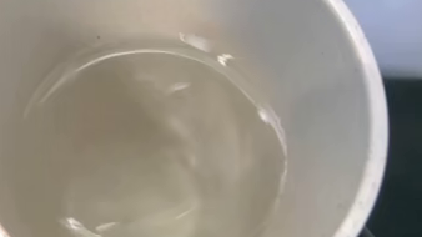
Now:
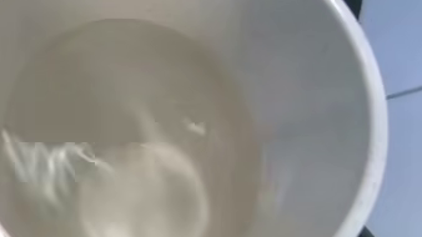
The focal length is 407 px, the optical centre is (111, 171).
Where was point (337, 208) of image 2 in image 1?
on the gripper
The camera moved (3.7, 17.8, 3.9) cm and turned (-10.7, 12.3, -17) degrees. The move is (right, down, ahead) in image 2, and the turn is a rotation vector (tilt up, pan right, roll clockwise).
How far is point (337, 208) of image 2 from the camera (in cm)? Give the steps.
Match in image 1: it moves with the camera, so can't triangulate
Depth: about 7.7 cm
